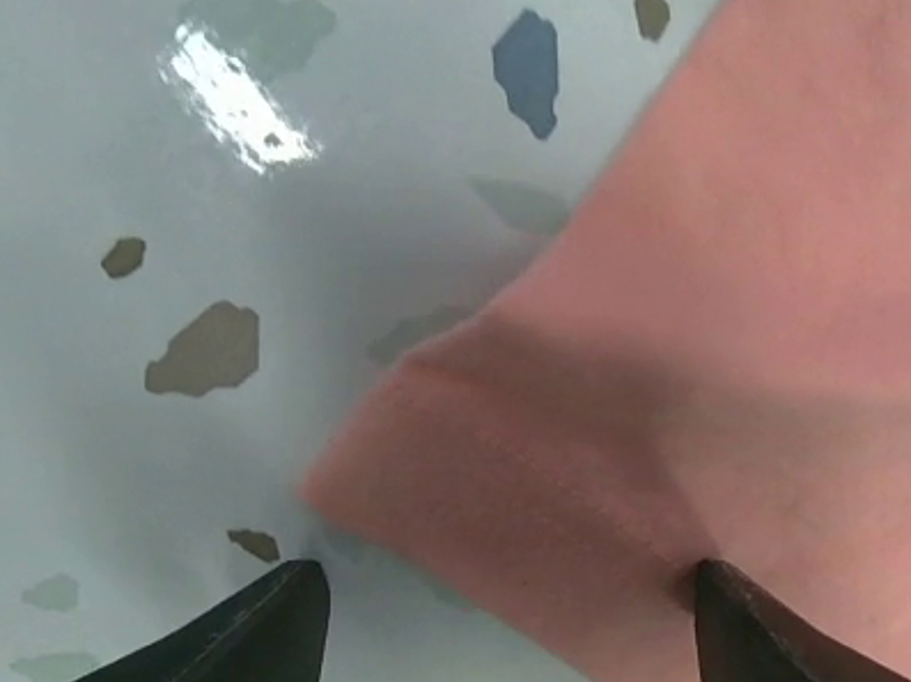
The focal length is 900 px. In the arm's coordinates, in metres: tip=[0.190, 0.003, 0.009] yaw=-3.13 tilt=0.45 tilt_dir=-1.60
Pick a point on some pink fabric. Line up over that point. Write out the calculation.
Pink fabric: pixel (896, 331)
Spot straight below the gripper: (507, 570)
Error right in the picture ≈ 0.060 m
Error up in the picture ≈ 0.042 m
Picture right, in the arm's axes = (cos(yaw), sin(yaw)) = (cos(-3.13), sin(-3.13)) = (-1.000, -0.012)
Picture up, in the arm's axes = (-sin(yaw), cos(yaw)) = (0.012, -1.000)
Move = error right × picture right + error up × picture up = 0.060 × (-1.000, -0.012) + 0.042 × (0.012, -1.000) = (-0.059, -0.043) m
Target = tip + move = (0.190, 0.003) + (-0.059, -0.043) = (0.131, -0.040) m
Length of the move = √((-0.059)² + (-0.043)²) = 0.073 m
Lined up to begin with (within 0.02 m)? 0.073 ≥ 0.02, so no
